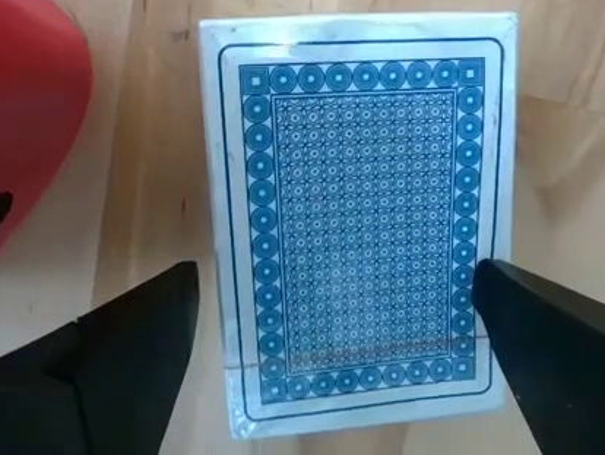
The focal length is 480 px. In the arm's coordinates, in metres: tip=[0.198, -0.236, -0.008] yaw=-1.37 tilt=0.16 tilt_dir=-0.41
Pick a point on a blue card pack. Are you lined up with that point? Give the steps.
Blue card pack: at (358, 214)
Spot straight below the gripper: (345, 278)
Offset right in the image ≈ 0.001 m
Offset up in the image ≈ 0.018 m
Image right, in the arm's axes = (cos(yaw), sin(yaw)) = (cos(-1.37), sin(-1.37)) = (0.199, -0.980)
Image up, in the arm's axes = (-sin(yaw), cos(yaw)) = (0.980, 0.199)
Move = offset right × image right + offset up × image up = 0.001 × (0.199, -0.980) + 0.018 × (0.980, 0.199) = (0.018, 0.003) m
Goal = tip + move = (0.198, -0.236) + (0.018, 0.003) = (0.216, -0.233) m
Length of the move = √(0.018² + 0.003²) = 0.018 m
Lined up (within 0.02 m)? 0.018 < 0.02, so yes
